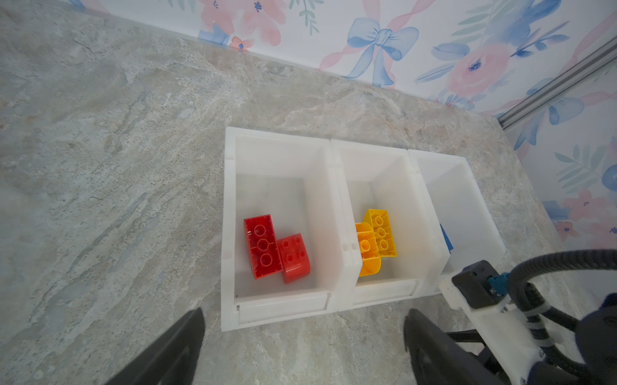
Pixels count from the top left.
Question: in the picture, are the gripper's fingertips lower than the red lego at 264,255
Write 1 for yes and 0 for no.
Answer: 1

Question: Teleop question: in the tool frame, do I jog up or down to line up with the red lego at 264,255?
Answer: Down

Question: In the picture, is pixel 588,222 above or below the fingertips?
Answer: Above

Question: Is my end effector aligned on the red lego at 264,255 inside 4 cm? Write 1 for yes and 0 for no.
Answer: 0

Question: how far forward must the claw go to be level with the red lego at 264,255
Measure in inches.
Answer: Approx. 5.1 in

